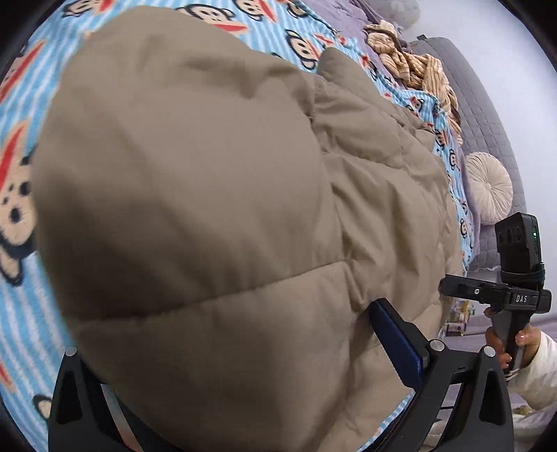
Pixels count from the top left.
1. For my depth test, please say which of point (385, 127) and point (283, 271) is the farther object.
point (385, 127)
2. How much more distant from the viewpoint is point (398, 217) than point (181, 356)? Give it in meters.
0.062 m
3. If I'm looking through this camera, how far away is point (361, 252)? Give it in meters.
0.092 m
